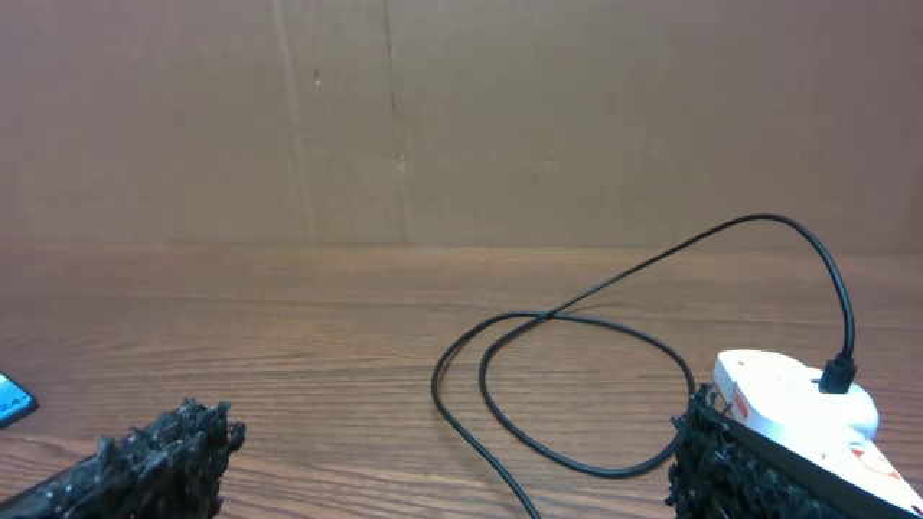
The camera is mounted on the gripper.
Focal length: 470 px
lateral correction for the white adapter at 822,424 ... right
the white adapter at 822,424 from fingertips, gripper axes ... right: 203 mm; down: 121 mm; forward: 126 mm
